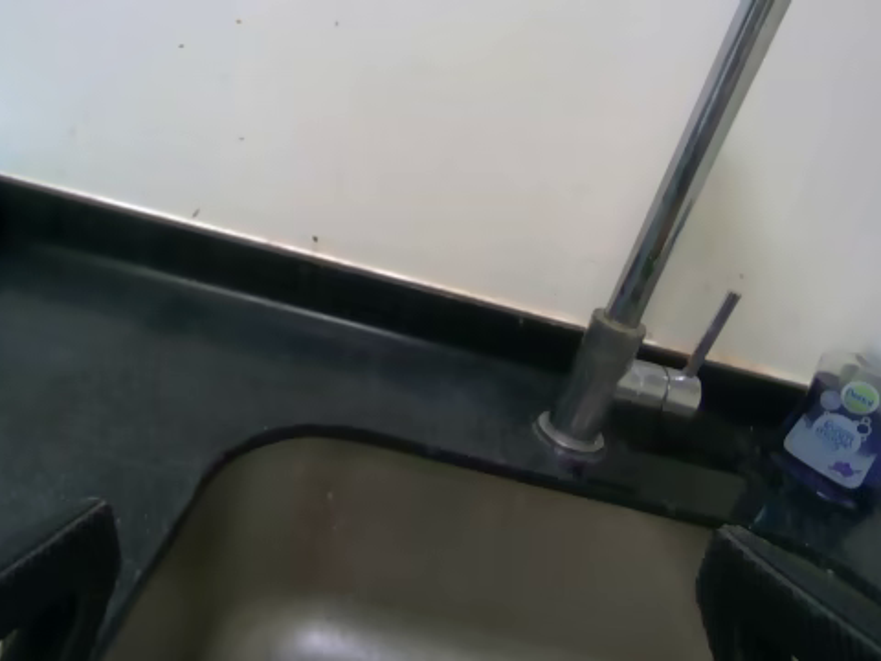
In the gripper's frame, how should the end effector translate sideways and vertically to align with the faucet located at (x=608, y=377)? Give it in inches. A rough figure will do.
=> 5 in to the right; 5 in down
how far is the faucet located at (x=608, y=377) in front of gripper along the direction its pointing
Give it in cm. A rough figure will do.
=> ~26 cm
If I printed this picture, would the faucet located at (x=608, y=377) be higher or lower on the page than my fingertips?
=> higher
